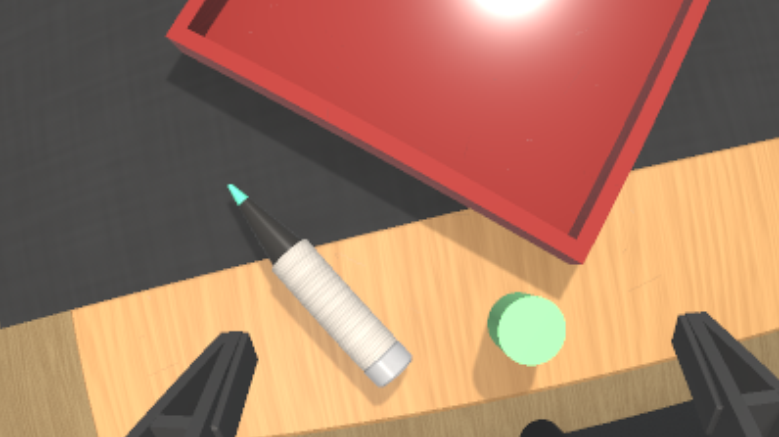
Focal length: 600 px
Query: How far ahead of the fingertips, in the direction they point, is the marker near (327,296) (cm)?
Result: approximately 8.9 cm
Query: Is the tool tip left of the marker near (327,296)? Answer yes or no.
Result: no
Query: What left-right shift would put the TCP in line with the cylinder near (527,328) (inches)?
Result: 1.0 in to the right
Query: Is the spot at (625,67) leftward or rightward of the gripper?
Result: right
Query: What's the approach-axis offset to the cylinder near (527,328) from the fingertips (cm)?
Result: approximately 7.7 cm
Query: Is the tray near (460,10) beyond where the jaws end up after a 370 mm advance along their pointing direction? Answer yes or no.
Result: no
